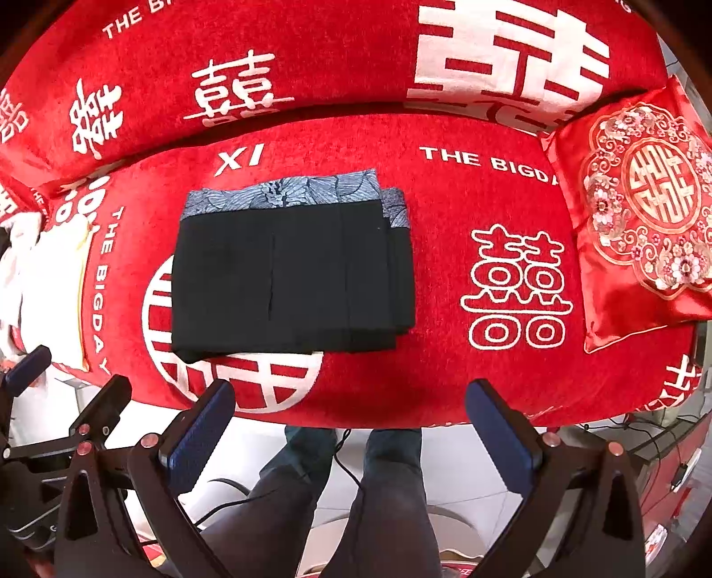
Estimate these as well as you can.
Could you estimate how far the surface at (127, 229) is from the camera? 15 in
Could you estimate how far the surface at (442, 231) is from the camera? 13 in
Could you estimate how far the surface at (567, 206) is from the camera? 13 in
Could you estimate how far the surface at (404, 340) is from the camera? 13 in
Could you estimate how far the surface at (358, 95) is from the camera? 13 in
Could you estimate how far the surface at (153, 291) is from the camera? 15 in
